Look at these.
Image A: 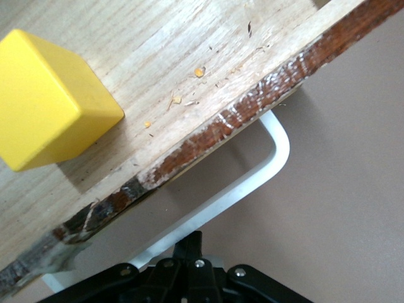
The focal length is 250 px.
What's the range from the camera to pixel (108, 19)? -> Roughly 156 mm
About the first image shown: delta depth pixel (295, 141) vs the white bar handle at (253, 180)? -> Roughly 127 mm
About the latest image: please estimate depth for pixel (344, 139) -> Roughly 251 mm
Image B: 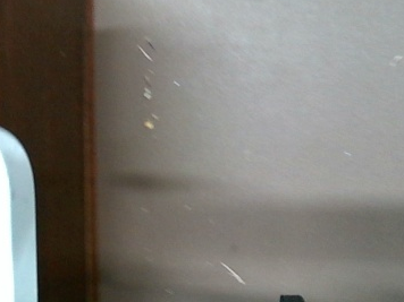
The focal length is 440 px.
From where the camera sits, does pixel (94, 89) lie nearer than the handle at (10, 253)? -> No
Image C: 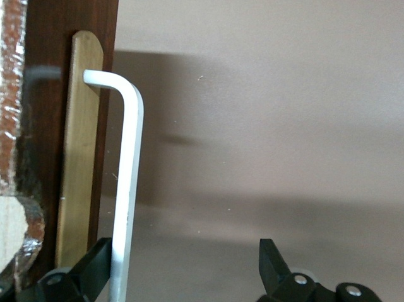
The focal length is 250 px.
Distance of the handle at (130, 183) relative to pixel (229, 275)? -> Roughly 204 mm
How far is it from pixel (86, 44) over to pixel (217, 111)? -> Roughly 156 mm
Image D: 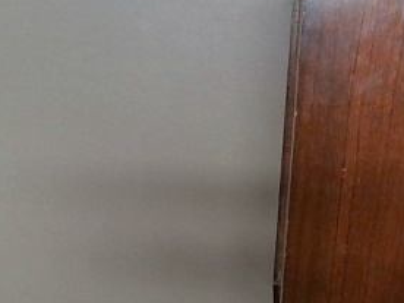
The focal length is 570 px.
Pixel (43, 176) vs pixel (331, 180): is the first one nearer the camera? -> No
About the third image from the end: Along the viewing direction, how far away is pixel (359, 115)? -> Roughly 241 mm
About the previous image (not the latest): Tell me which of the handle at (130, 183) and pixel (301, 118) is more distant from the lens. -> Pixel (301, 118)
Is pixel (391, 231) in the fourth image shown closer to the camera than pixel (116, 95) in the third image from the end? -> No
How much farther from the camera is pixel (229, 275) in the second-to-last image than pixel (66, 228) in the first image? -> 173 mm
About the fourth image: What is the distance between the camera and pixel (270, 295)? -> Roughly 636 mm
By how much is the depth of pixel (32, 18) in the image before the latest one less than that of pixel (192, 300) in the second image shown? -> 166 mm
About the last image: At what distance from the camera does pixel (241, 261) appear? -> Roughly 636 mm
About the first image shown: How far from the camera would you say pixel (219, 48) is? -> Roughly 152 mm
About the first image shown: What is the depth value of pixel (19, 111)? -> Roughly 114 mm
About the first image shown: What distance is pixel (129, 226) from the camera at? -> Roughly 292 mm
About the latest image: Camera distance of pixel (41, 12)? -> Roughly 607 mm
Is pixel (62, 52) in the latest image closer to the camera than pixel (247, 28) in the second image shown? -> No
